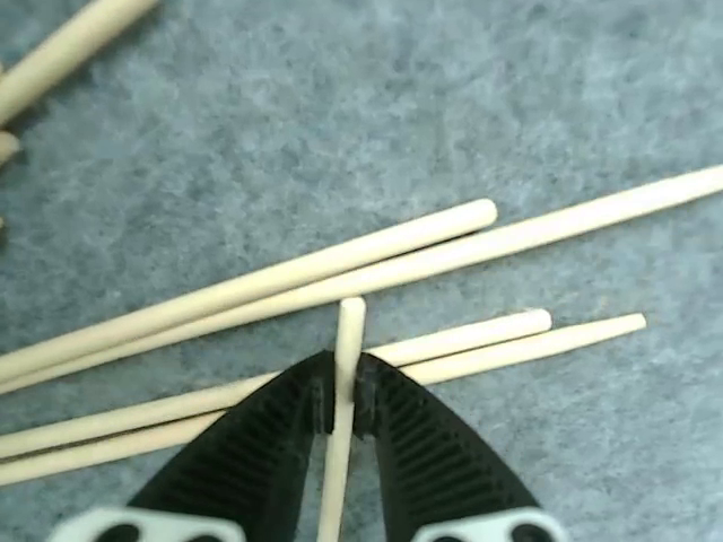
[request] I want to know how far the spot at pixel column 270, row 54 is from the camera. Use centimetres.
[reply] Close to 9.3 cm.
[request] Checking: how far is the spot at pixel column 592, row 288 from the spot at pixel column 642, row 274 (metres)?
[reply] Around 0.011 m.
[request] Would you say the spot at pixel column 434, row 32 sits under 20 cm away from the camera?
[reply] Yes
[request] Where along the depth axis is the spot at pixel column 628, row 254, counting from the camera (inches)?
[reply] 4.5 in, roughly.
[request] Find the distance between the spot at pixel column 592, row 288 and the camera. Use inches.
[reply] About 4.6 in from the camera.
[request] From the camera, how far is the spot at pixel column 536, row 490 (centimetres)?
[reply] Roughly 14.6 cm from the viewpoint.
